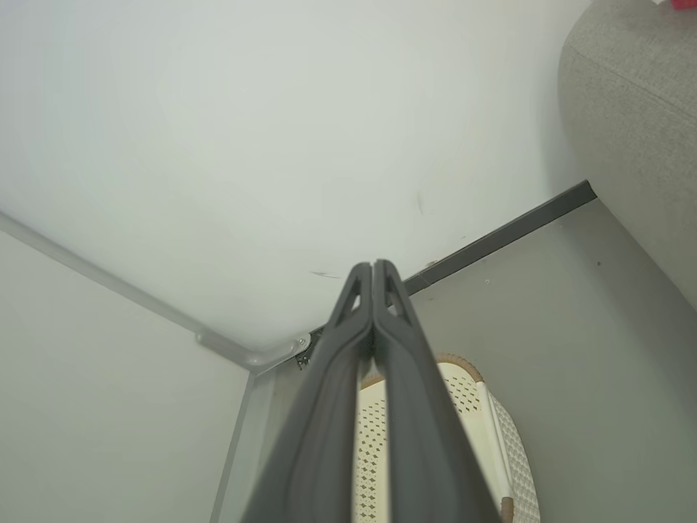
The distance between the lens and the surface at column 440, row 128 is 0.527 m.
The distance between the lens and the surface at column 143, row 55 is 0.472 m.
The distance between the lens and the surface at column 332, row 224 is 0.660 m.
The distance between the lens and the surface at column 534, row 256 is 0.625 m.
